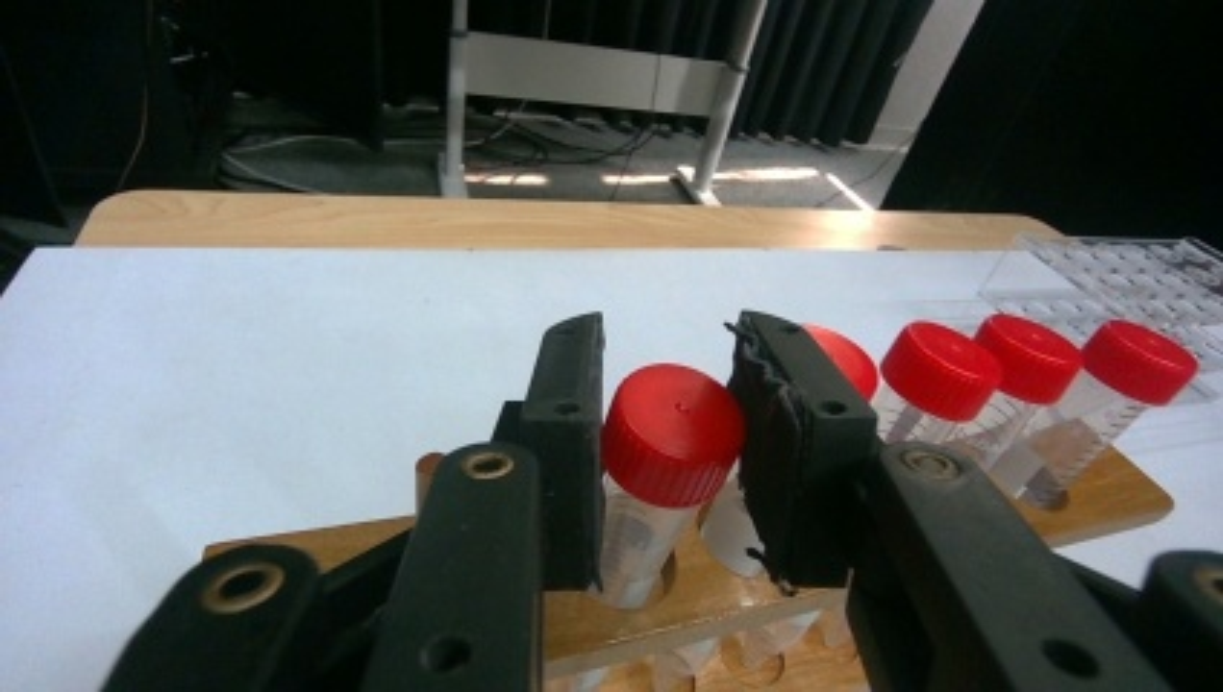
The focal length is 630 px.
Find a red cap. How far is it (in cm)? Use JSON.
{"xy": [673, 428], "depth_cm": 8.6}
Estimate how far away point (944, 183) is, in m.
1.474
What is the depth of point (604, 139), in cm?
214.0
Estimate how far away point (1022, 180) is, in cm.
134.2
